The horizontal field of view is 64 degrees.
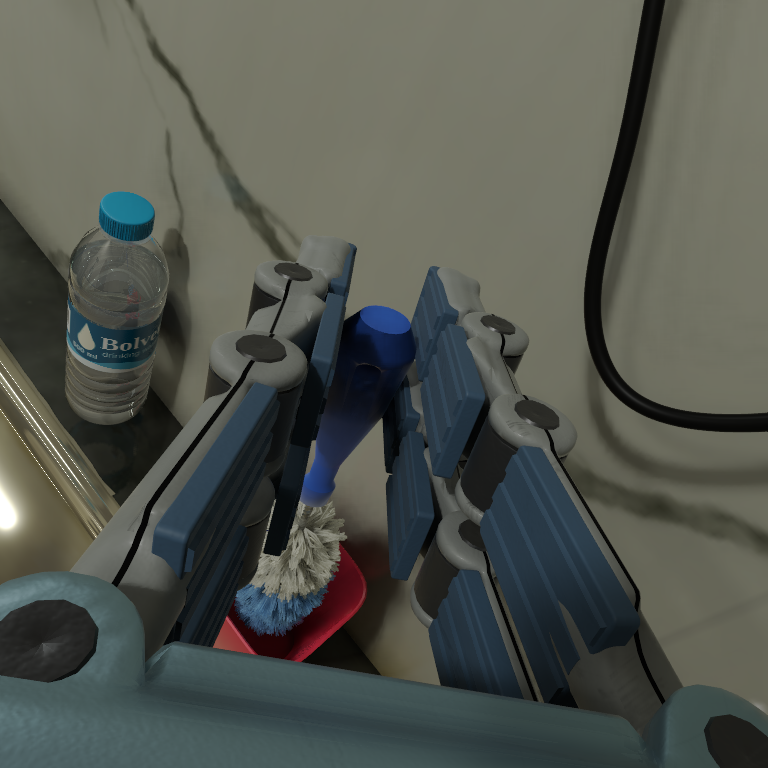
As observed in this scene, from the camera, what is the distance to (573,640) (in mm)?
74

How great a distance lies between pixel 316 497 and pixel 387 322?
106 millimetres

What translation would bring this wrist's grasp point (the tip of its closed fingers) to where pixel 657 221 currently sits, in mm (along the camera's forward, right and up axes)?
(64, 99, 53)

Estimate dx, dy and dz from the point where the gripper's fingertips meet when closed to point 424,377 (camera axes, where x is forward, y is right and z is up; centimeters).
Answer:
(-0.8, 1.3, -0.2)

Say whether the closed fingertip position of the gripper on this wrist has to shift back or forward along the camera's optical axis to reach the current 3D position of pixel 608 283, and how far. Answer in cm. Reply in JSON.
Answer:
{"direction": "forward", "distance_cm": 8.3}

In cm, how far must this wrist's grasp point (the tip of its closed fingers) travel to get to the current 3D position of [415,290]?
15.4

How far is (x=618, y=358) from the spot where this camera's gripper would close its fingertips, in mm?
133

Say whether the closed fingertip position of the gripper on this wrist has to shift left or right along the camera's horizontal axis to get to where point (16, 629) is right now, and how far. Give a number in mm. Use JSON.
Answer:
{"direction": "left", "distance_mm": 25}

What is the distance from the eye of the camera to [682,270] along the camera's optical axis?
213 millimetres

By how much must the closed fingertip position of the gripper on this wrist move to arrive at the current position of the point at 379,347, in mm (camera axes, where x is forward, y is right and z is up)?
(-8, 3, 5)

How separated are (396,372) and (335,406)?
2.5 cm

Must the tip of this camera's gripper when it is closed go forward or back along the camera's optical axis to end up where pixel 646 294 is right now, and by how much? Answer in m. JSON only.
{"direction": "forward", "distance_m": 0.075}

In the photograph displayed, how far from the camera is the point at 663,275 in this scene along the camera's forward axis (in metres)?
0.218

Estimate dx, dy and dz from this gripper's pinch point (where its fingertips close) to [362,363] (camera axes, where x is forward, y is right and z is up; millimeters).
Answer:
(-4, -1, 2)

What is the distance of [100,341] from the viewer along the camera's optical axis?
413 millimetres

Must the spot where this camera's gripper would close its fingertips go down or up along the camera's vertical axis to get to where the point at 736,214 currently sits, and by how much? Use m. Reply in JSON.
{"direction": "up", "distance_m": 0.051}

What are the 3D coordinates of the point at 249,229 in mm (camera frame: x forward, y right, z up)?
(361, -79, 91)

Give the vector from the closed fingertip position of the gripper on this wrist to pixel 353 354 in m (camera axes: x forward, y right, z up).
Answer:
(-0.005, -0.003, 0.004)

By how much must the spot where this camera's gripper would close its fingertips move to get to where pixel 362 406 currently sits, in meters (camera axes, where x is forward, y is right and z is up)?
(0.013, -0.002, -0.009)
